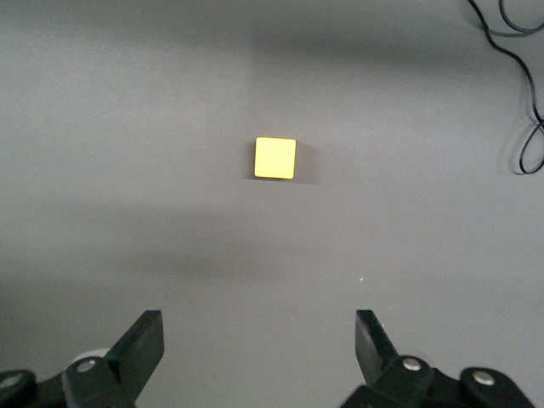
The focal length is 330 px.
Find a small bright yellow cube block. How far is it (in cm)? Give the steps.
Pixel: (274, 153)
Edge pixels: (273, 178), (276, 138)
Span in the image = √((276 − 273)² + (178 − 138)²) = 40 px
True span ≈ 5.2 cm
Depth = focal length × true span / span in the image = 330 × 5.2 / 40 = 42.9 cm
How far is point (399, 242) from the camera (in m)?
0.494
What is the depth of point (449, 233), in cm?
48.9
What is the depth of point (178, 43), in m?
0.450
